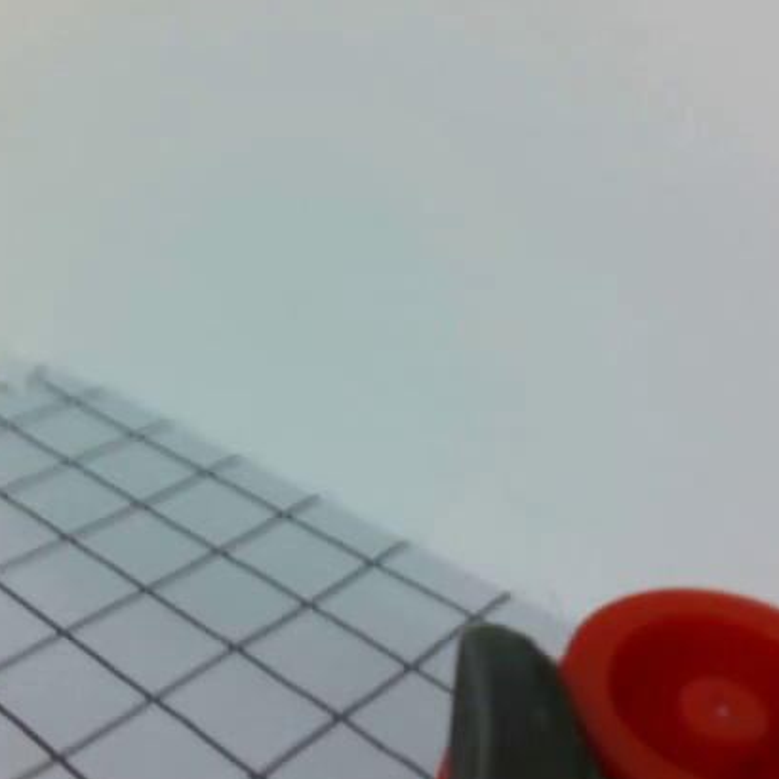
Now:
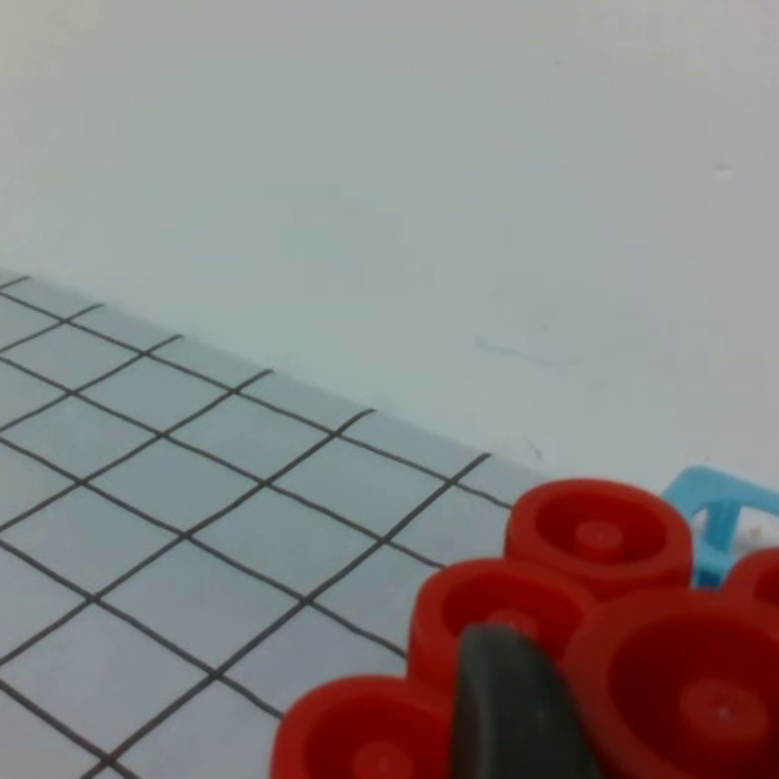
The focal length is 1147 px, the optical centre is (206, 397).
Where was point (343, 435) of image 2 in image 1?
[380, 564]
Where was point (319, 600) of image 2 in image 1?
[351, 718]
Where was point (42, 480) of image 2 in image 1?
[111, 585]
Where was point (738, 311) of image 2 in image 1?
[731, 501]
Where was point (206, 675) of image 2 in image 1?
[250, 777]
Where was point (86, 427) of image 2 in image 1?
[151, 538]
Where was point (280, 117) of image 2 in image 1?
[346, 288]
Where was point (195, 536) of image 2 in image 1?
[245, 648]
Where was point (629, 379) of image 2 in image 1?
[636, 547]
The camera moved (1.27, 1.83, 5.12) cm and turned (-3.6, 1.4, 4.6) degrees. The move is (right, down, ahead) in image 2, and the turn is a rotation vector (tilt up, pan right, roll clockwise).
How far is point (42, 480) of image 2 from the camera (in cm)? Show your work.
In image 1: (111, 585)
Lens distortion: small
Corrected for the turn = (111, 585) rotated by (3.6, -1.4, -4.6) degrees = (96, 520)
Disparity in x = 96 − 42 = 54 px
Pixels from centre = 96 − 206 = -110 px
Depth = (focal length × move right − pixels from centre × move ahead) ÷ disparity = (1147 × 1.27 − (-110) × 5.12) ÷ 54 = (1456.69 − (-563.2)) ÷ 54 = 2019.89 ÷ 54 = 37.4 cm
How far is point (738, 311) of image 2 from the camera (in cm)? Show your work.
In image 1: (731, 501)
Lens distortion: small
Corrected for the turn = (731, 501) rotated by (3.6, -1.4, -4.6) degrees = (700, 387)
Disparity in y = 387 − 311 = 76 px
Pixels from centre = 387 − 397 = -10 px
Depth = (focal length × move down − pixels from centre × move ahead) ÷ disparity = (1147 × 1.83 − (-10) × 5.12) ÷ 76 = (2099.01 − (-51.2)) ÷ 76 = 2150.21 ÷ 76 = 28.3 cm
